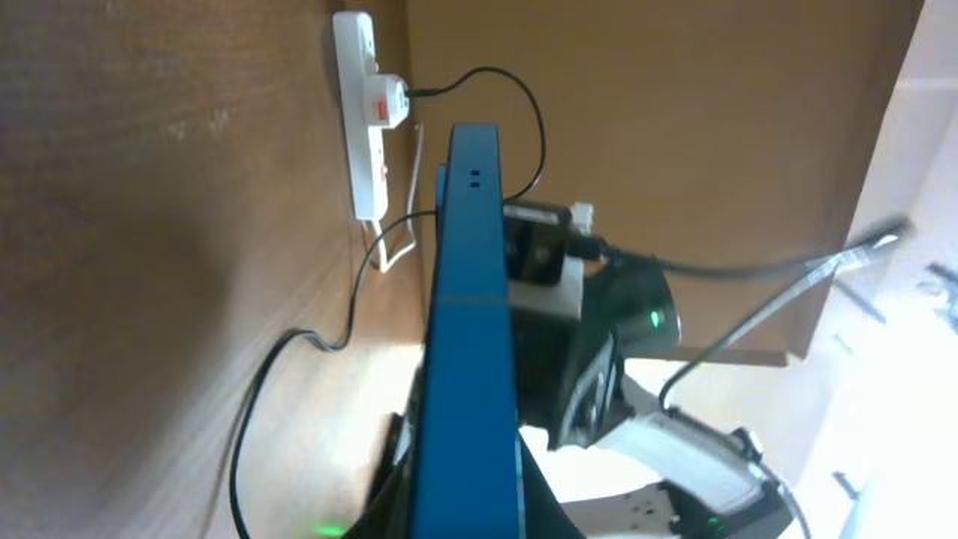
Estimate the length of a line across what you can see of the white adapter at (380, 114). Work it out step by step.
Real size ≈ 6.4 cm
Edges: (344, 118), (408, 111)
Size in pixels = √((408 − 344)² + (118 − 111)²) = 64 px
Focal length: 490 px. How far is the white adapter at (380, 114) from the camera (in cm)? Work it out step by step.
Depth = focal length × real size / size in pixels = 490 × 6.4 / 64 = 49.0 cm
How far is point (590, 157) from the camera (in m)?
0.87
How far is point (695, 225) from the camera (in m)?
0.91
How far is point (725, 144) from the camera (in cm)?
85.1
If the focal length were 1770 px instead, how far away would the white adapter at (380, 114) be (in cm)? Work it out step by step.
Depth = focal length × real size / size in pixels = 1770 × 6.4 / 64 = 177.0 cm
